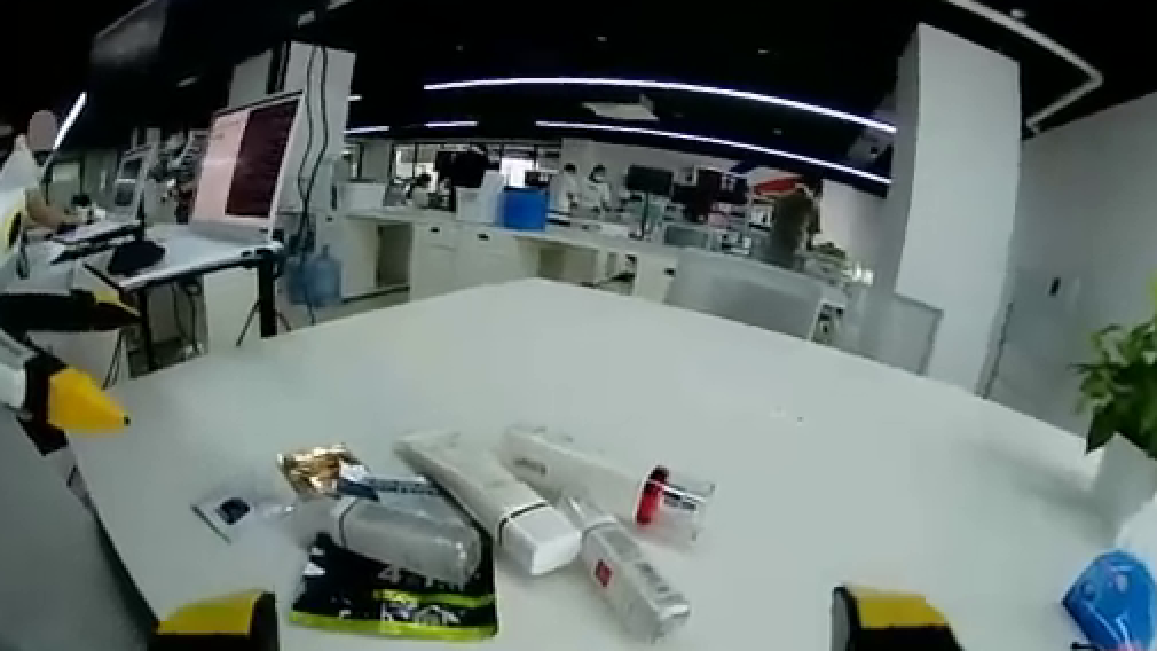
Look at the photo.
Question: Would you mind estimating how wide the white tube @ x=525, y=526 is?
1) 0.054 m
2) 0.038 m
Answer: 2

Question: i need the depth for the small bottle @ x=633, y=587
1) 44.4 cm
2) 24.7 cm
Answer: 2

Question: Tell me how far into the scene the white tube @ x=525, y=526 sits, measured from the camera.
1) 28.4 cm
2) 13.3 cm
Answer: 1

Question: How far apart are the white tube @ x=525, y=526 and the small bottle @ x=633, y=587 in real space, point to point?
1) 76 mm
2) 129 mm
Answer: 1

